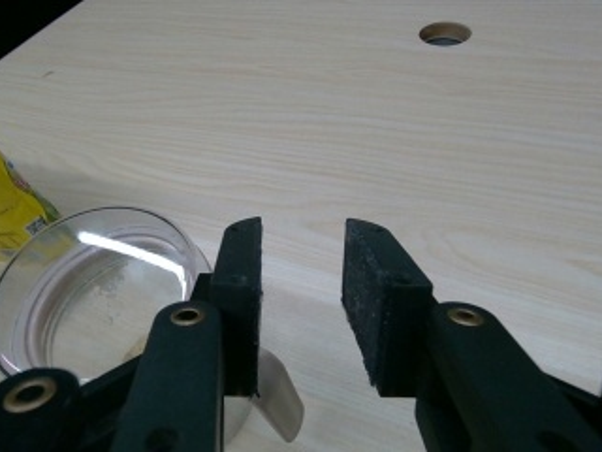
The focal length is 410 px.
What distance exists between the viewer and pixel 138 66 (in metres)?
0.458

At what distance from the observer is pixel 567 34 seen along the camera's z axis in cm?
40.1

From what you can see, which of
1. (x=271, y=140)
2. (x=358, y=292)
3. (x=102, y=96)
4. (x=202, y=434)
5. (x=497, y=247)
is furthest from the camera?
(x=102, y=96)

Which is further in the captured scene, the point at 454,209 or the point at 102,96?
the point at 102,96

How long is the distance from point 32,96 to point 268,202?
341 millimetres

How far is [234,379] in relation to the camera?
8.2cm

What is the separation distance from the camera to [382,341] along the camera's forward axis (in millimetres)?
80

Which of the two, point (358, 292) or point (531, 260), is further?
point (531, 260)

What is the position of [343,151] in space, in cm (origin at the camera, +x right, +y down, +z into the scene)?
(3.3, -5.9, 33.2)

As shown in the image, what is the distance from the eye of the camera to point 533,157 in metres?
0.308

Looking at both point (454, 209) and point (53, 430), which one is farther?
point (454, 209)

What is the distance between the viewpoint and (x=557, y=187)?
0.946 ft

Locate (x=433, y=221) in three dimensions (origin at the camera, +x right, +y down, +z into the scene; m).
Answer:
(0.088, -0.003, 0.281)

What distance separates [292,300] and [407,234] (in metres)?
0.088

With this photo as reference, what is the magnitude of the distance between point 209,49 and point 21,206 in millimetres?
300

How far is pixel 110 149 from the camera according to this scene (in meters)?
0.366

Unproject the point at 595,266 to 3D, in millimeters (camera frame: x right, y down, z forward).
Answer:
(170, 23, 250)

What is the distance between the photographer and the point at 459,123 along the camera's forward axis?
0.339 meters

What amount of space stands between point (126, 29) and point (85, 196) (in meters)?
0.311

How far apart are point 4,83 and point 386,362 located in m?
0.581

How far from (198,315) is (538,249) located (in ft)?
0.815

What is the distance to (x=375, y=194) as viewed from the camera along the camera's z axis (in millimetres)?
300

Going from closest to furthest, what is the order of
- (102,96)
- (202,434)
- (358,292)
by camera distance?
1. (202,434)
2. (358,292)
3. (102,96)
